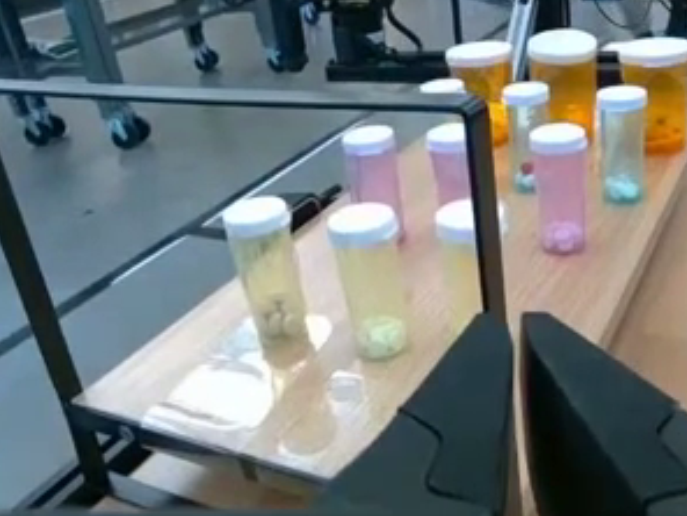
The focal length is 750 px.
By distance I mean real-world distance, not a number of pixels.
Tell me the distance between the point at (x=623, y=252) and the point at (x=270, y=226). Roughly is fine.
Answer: 7 inches
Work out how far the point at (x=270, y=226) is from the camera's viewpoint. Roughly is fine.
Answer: 13 inches
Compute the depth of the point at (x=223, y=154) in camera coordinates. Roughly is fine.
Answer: 121 inches
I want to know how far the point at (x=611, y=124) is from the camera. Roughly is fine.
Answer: 15 inches
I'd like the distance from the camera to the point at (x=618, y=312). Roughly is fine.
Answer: 13 inches
